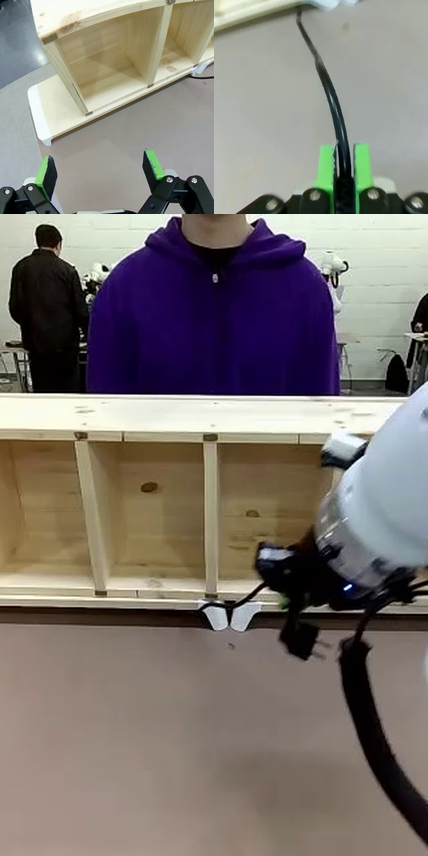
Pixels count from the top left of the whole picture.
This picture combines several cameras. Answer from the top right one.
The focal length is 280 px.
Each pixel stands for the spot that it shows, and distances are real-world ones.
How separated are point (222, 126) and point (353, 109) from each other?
0.253m

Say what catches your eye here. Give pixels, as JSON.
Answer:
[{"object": "cable", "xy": [325, 89]}]

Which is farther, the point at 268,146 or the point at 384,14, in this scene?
the point at 268,146

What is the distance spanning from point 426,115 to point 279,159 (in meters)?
0.235

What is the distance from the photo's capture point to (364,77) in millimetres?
407

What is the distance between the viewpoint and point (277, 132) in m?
0.453

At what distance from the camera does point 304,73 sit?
44.9 cm

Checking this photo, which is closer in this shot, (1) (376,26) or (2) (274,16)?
(1) (376,26)

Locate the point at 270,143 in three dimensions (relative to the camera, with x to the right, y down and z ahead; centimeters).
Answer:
(-8.3, 5.9, 45.5)

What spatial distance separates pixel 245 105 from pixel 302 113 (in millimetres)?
116

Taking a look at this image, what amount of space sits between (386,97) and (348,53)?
0.092 metres

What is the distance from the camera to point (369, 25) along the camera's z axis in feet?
1.365

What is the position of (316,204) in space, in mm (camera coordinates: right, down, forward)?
(-2, 37, 103)

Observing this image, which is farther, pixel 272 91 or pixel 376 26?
pixel 272 91

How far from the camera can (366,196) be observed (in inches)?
4.16

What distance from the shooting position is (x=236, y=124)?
49.1 cm

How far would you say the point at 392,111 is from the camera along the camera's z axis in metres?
0.383

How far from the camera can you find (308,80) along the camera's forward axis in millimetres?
444
